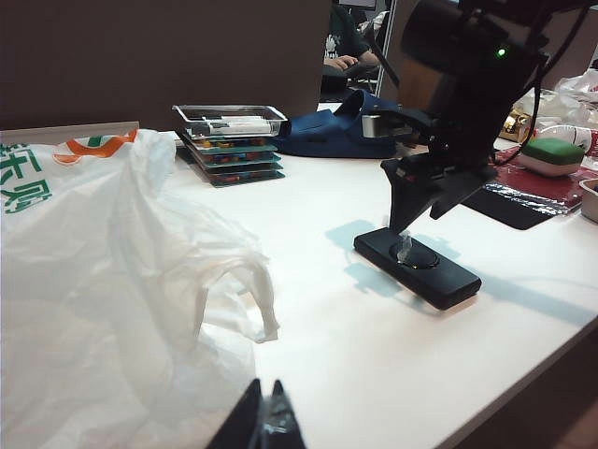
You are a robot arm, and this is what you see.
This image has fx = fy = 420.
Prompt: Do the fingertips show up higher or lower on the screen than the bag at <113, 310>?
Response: lower

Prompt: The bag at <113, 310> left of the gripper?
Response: yes

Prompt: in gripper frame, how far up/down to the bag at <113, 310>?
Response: down by 3.5 in

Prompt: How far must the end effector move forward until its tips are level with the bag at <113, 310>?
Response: around 5.3 in

